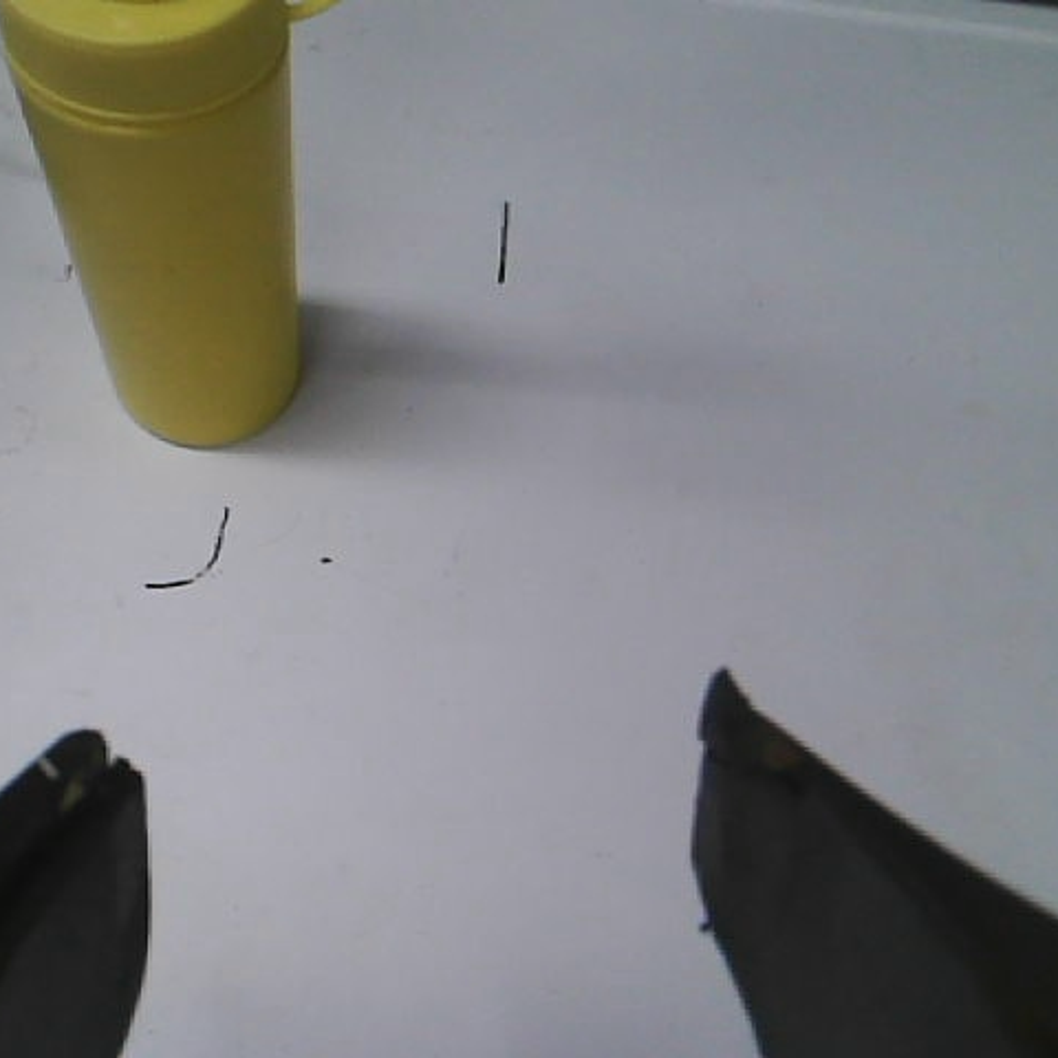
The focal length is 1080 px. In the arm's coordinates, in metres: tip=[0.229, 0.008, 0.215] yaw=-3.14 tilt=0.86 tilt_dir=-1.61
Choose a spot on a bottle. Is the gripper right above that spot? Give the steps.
Bottle: pixel (157, 100)
Going straight down, the gripper lands at: (388, 980)
Offset right in the image ≈ -0.049 m
Offset up in the image ≈ 0.155 m
Image right, in the arm's axes = (cos(yaw), sin(yaw)) = (cos(-3.14), sin(-3.14)) = (-1.000, -0.002)
Image up, in the arm's axes = (-sin(yaw), cos(yaw)) = (0.002, -1.000)
Move = offset right * image right + offset up * image up = -0.049 * (-1.000, -0.002) + 0.155 * (0.002, -1.000) = (0.049, -0.155) m
New position = tip + move = (0.229, 0.008) + (0.049, -0.155) = (0.278, -0.147) m
Length of the move = sqrt(0.049^2 + (-0.155)^2) = 0.163 m
Lined up (within 0.02 m)? 0.163 >= 0.02, so no
